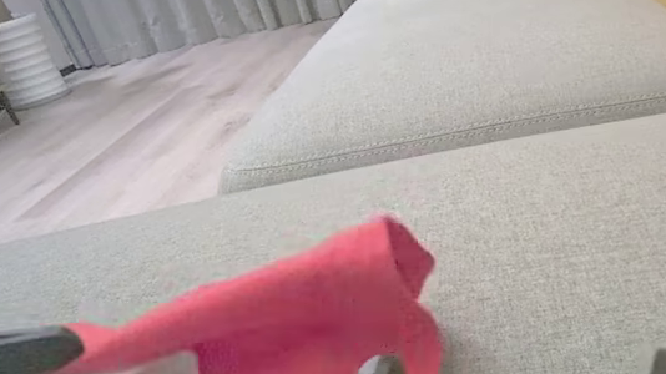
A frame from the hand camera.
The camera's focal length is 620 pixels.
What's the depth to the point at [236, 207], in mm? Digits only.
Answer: 423
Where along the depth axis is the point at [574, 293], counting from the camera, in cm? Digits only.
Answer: 23
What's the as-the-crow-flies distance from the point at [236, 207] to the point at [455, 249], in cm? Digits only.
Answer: 18
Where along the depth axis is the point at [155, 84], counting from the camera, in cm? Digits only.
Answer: 312
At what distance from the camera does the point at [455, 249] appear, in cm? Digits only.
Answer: 28
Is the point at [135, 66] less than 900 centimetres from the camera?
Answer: yes
